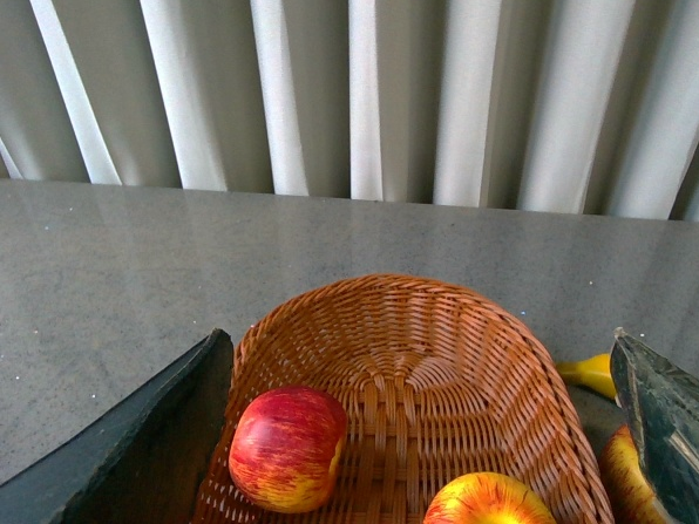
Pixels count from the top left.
Question: As the gripper's camera sees it, which way, up or down, to aim at the apple basket at column 447, row 386?
Answer: down

Question: Suppose you drive the end effector forward by 4 in. Would you still come up short of the apple basket at column 447, row 386?
Answer: yep

Question: how much to nudge the hand left or right for the apple basket at column 447, row 386
Answer in inches. Leave out the unit. Positive means left.
Answer: -2.0

